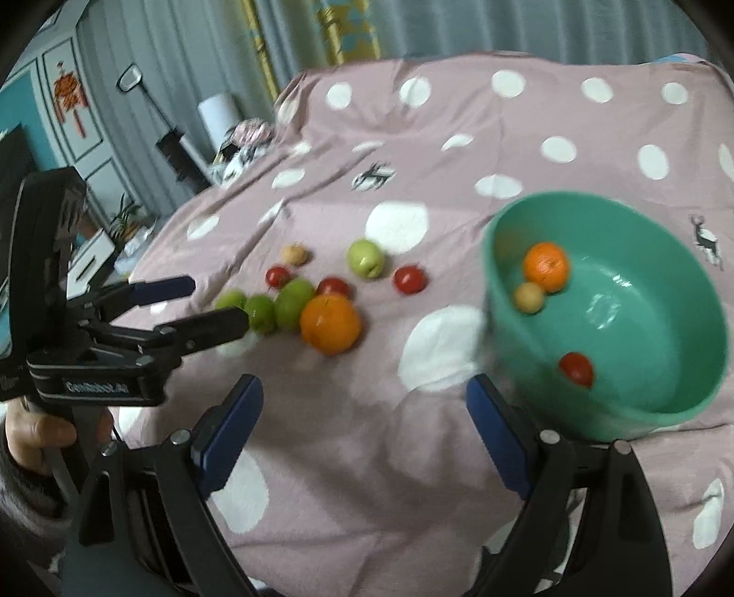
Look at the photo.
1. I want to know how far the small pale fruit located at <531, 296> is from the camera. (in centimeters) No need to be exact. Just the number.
19
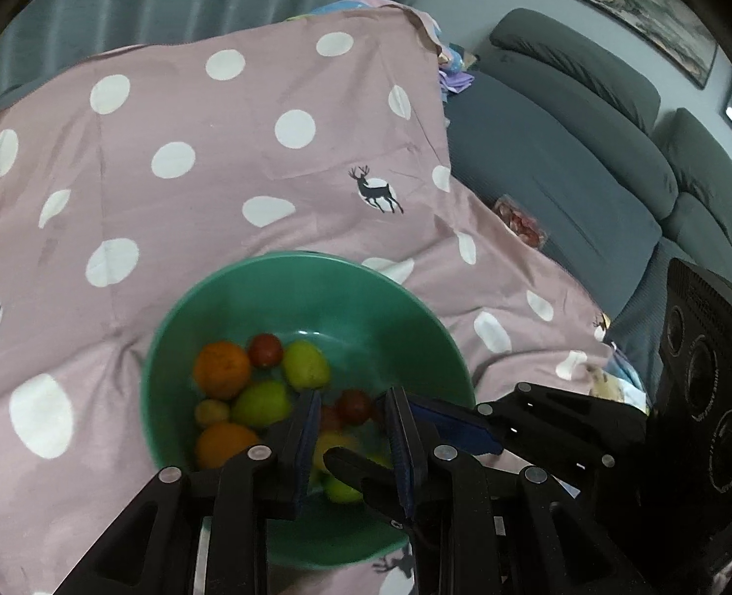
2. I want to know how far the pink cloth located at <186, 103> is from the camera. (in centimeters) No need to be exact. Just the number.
34
